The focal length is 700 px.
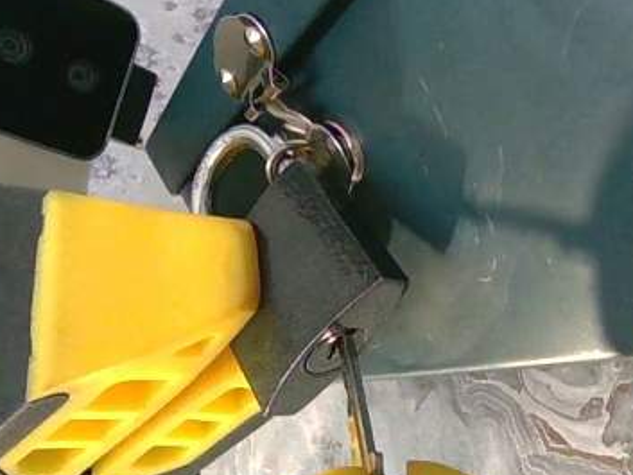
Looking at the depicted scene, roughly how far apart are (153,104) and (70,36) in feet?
1.777

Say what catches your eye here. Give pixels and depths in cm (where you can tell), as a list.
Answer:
- padlock (323, 262): 10.7 cm
- key (357, 409)

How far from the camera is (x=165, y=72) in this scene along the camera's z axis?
2.335 feet

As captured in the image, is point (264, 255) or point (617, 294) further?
point (264, 255)

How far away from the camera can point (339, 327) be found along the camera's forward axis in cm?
10.6

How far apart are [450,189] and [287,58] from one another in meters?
0.039

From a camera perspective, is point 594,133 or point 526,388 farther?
point 526,388

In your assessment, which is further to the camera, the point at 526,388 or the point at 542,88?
the point at 526,388

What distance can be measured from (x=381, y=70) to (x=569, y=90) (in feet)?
0.110

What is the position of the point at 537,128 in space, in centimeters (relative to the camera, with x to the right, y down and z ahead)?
(2.8, -1.4, 8.6)

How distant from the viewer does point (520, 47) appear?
8.5 cm

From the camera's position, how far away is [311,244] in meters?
0.109

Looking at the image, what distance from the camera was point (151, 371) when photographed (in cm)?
11.4

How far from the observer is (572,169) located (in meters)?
0.083

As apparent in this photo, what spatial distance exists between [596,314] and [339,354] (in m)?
0.041

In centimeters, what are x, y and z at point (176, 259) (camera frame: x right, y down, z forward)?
(-2.2, 0.4, 11.6)

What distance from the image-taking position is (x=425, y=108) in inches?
3.99

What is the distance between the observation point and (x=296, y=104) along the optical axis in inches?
4.98
